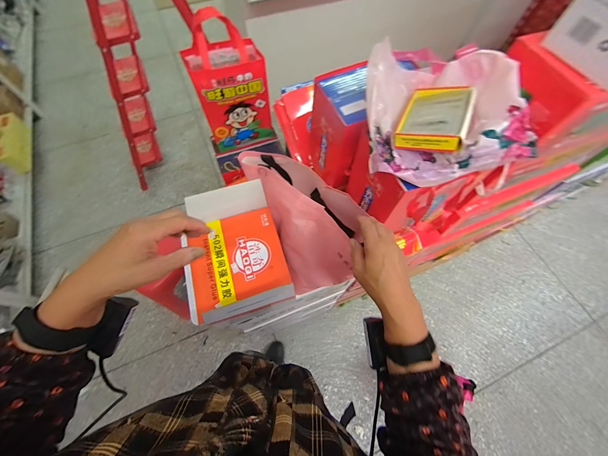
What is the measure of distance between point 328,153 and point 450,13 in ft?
7.118

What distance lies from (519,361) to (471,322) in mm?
251

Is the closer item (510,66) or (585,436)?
(510,66)

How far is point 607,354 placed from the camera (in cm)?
126.0

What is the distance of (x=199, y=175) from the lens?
1.775 meters

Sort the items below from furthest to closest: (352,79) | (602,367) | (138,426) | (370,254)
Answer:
1. (602,367)
2. (352,79)
3. (370,254)
4. (138,426)

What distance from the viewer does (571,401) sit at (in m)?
1.168

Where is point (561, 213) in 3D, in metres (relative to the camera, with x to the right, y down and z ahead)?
(1.616, -0.092, 1.604)

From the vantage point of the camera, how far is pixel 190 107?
1905mm

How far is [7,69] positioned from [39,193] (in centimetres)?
95.8

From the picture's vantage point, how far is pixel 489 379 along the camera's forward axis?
4.018 feet

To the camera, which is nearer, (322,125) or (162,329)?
(322,125)

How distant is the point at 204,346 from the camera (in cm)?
127.8

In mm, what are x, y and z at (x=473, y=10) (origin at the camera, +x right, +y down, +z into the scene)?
(1266, -1622, 1908)

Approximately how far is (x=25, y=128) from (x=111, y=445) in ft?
7.172

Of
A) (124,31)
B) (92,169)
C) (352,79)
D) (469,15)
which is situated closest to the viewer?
(352,79)

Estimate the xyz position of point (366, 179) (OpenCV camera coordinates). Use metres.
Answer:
(0.131, -0.101, 0.538)

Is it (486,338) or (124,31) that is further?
(486,338)

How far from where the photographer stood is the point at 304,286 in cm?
61.5

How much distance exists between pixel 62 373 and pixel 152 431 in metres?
0.114

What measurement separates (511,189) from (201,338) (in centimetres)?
139.2

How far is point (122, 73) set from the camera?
51.03 inches

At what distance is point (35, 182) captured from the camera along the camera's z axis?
1.628 m
